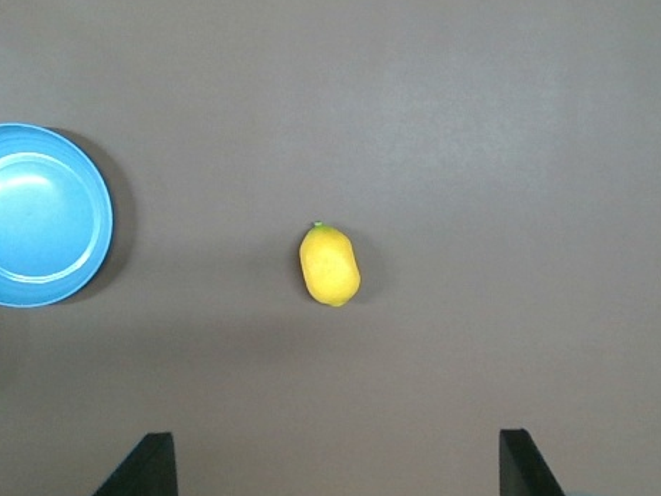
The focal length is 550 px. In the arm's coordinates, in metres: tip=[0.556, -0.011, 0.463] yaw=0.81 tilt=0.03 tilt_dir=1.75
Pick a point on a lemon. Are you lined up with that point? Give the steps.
Lemon: pixel (329, 265)
Where the gripper would land: (354, 257)
Offset right in the picture ≈ -0.026 m
Offset up in the picture ≈ -0.006 m
Picture right, in the arm's axes = (cos(yaw), sin(yaw)) = (cos(0.81), sin(0.81)) = (0.689, 0.724)
Picture up, in the arm's axes = (-sin(yaw), cos(yaw)) = (-0.724, 0.689)
Move = offset right · picture right + offset up · picture up = -0.026 · (0.689, 0.724) + (-0.006) · (-0.724, 0.689) = (-0.014, -0.023) m
Goal = tip + move = (0.556, -0.011) + (-0.014, -0.023) = (0.542, -0.034) m
Distance to move = √((-0.014)² + (-0.023)²) = 0.027 m
Lined up (within 0.02 m)? 0.027 ≥ 0.02, so no
